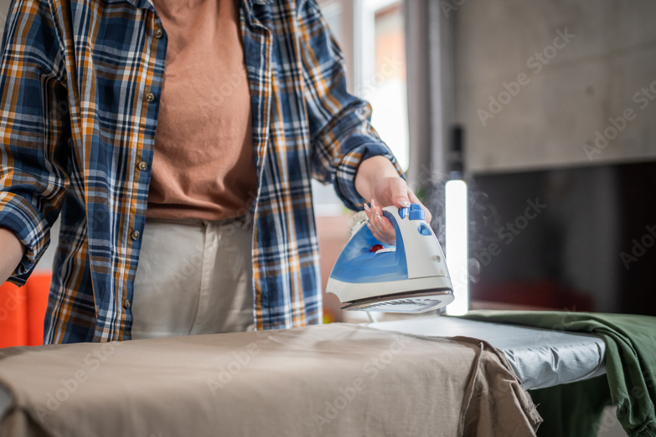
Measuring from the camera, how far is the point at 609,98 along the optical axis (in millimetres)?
2733

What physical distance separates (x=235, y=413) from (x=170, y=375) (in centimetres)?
8

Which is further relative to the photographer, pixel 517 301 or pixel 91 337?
pixel 517 301

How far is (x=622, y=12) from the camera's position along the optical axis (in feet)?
8.83

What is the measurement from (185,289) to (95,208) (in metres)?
0.20

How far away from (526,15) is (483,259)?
130 cm

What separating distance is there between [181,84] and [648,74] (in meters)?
2.31

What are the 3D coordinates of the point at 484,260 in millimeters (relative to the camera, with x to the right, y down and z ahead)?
(762, 208, 2909)

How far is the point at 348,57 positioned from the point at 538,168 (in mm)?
2078

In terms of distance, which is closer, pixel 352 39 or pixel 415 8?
pixel 415 8

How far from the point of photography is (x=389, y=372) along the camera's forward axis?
26.6 inches

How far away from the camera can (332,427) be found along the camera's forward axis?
0.62 m

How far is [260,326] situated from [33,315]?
1.50m

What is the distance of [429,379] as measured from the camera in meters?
0.70

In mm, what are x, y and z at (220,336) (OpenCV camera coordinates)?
(-155, 171, 837)

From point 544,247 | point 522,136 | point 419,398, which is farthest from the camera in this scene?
point 522,136

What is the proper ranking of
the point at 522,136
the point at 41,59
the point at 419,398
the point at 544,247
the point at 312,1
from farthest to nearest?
1. the point at 522,136
2. the point at 544,247
3. the point at 312,1
4. the point at 41,59
5. the point at 419,398

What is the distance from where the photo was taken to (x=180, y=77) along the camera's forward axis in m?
0.96

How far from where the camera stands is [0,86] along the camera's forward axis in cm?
82

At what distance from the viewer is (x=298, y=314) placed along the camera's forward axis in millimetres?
1073

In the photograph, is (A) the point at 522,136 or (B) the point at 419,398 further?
(A) the point at 522,136

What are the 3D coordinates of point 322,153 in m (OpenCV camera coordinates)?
(-0.01, -0.12, 1.13)

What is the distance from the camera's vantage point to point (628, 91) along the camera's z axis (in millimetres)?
2657
